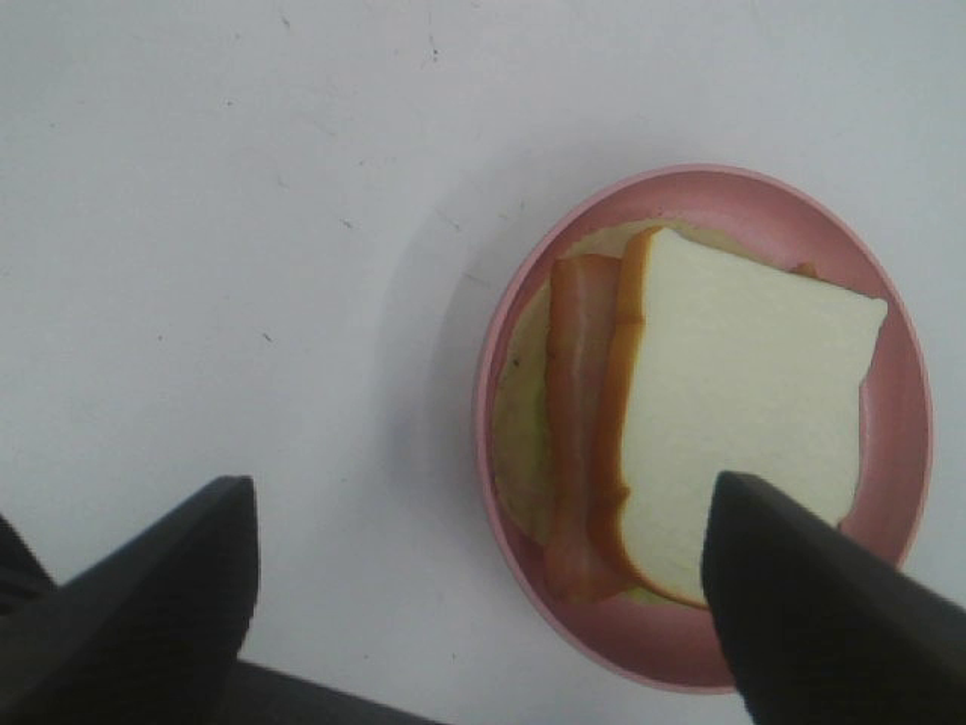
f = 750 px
The forward distance from the fingertips along the gripper's axis to the pink plate at x=661, y=645 is 141mm.
Aligning the TCP with the pink plate at x=661, y=645 requires a shift to the right.
Viewed through the wrist-mounted camera, the pink plate at x=661, y=645 is displaced vertically from the gripper's boresight by 157mm down.
